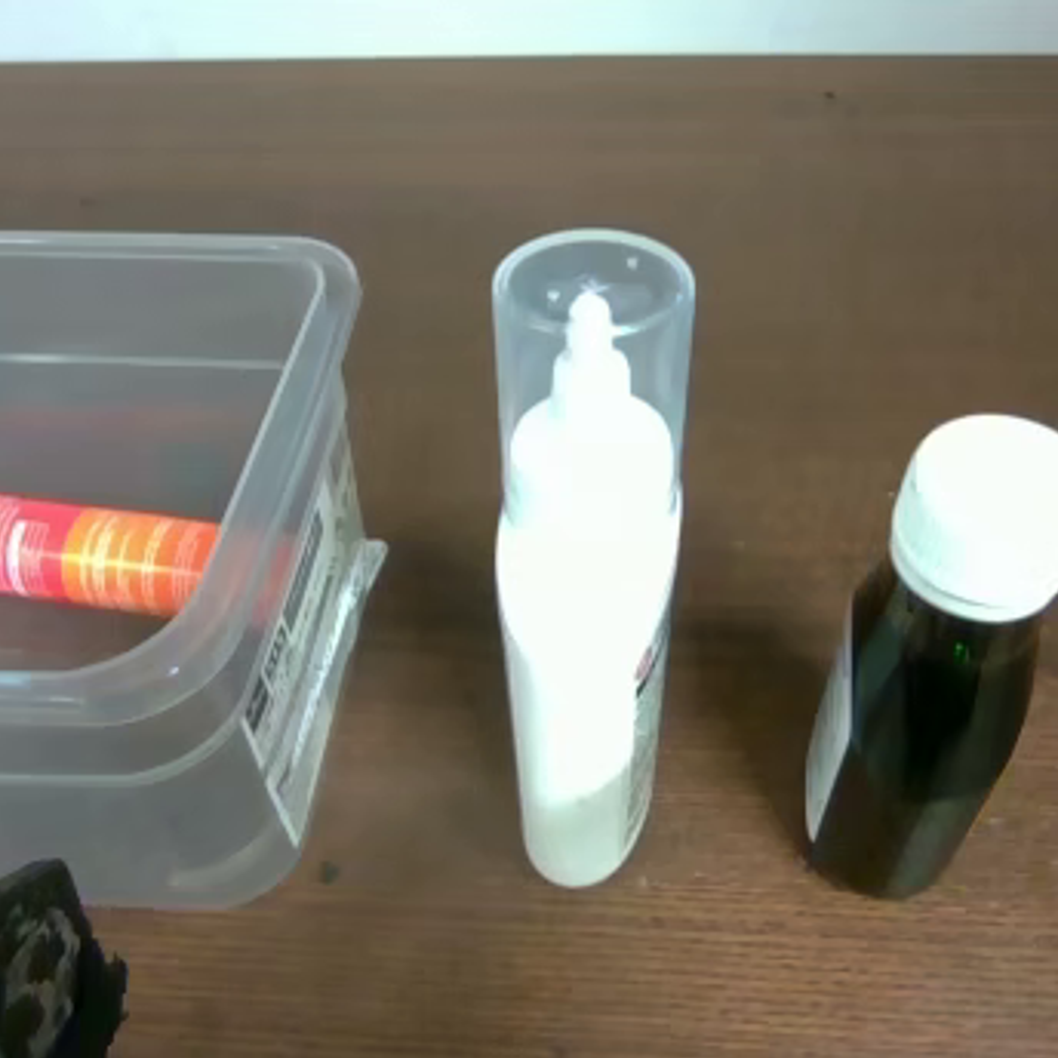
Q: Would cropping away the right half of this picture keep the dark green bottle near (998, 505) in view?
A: no
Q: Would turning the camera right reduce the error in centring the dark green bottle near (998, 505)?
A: yes
